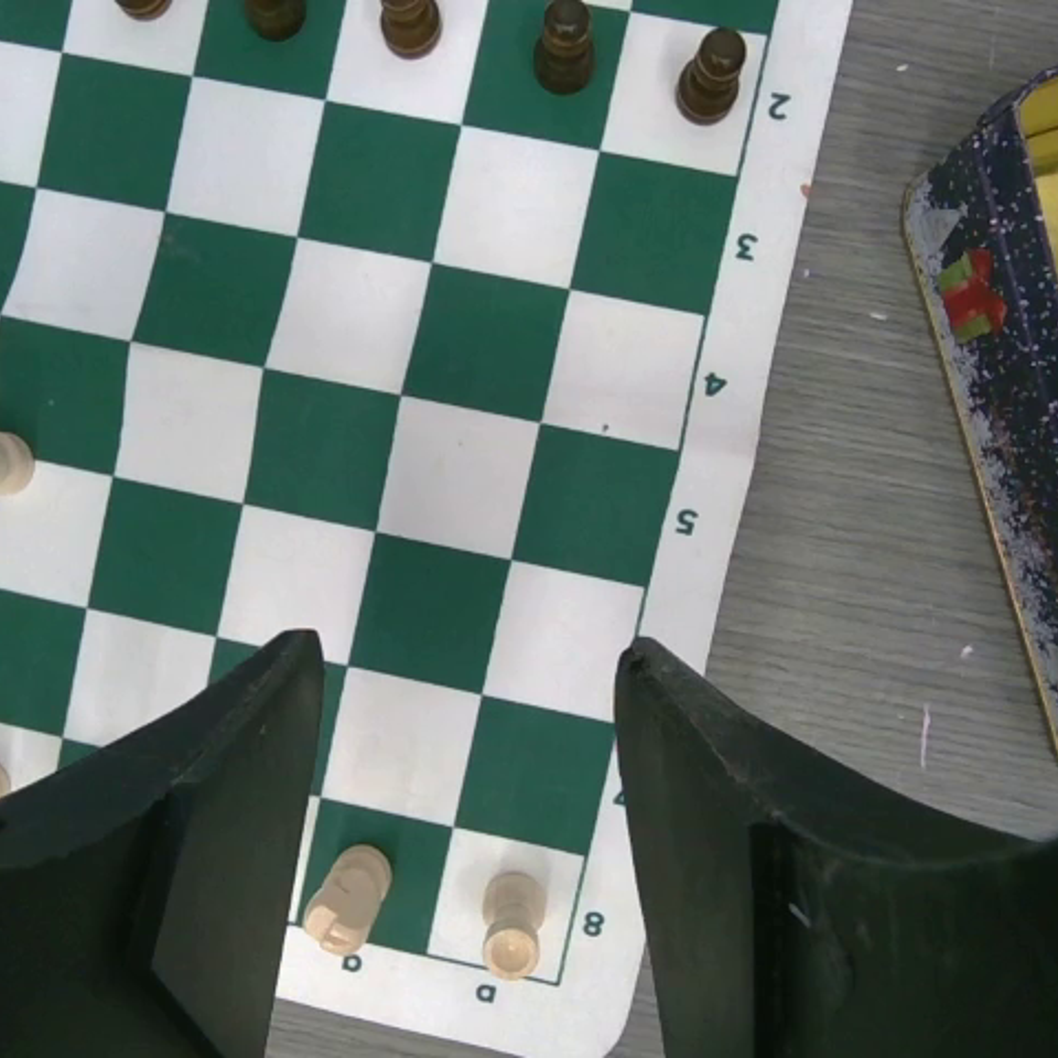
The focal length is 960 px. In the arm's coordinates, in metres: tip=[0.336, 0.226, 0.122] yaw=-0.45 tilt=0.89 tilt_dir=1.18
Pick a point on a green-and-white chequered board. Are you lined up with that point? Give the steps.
Green-and-white chequered board: pixel (351, 296)
Where the gripper would land if lowered vertically: (492, 615)
Offset right in the image: about -0.038 m
Offset up in the image: about 0.085 m
Image right, in the arm's axes = (cos(yaw), sin(yaw)) = (cos(-0.45), sin(-0.45)) = (0.900, -0.435)
Image up, in the arm's axes = (-sin(yaw), cos(yaw)) = (0.435, 0.900)
Move = offset right * image right + offset up * image up = -0.038 * (0.900, -0.435) + 0.085 * (0.435, 0.900) = (0.003, 0.093) m
New position = tip + move = (0.336, 0.226) + (0.003, 0.093) = (0.339, 0.319) m
Length of the move = sqrt(0.003^2 + 0.093^2) = 0.093 m
Lined up (within 0.02 m)? 0.093 >= 0.02, so no
